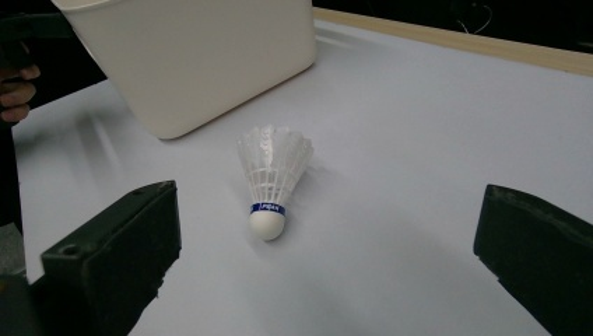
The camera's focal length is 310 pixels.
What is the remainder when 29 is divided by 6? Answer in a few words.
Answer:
The remainder is 5
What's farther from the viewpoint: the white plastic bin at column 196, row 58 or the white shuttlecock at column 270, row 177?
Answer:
the white plastic bin
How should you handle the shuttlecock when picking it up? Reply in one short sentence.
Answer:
Grip it gently by its firm rounded base so the delicate skirt isn't crushed.
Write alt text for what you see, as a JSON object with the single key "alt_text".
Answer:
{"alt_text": "A white shuttlecock with a blue band lies on a white table near a pale bin, between two dark gripper jaws."}
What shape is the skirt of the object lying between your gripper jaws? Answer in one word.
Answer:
Cone
